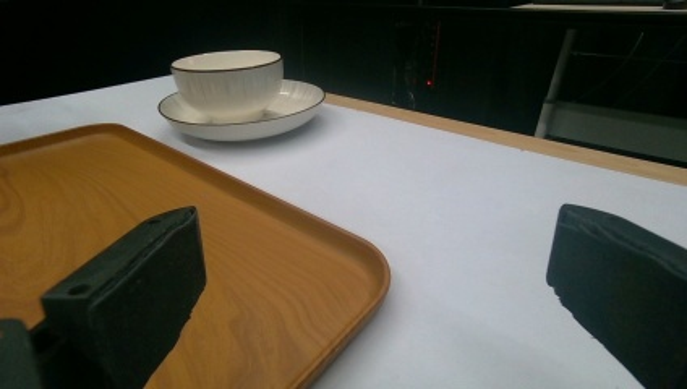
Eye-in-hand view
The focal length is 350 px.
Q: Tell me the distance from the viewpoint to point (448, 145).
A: 35.3 centimeters
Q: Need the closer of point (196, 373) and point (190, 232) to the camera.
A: Point (190, 232)
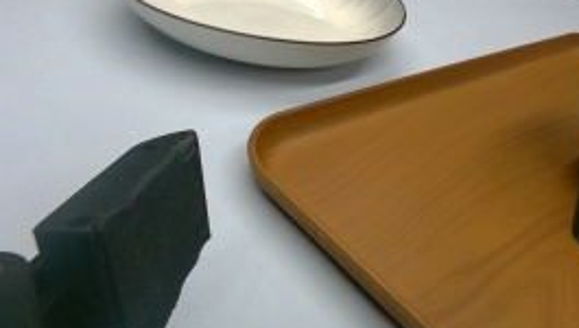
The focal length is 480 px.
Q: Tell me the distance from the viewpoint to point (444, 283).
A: 16.4 centimeters
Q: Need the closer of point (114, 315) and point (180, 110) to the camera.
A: Point (114, 315)
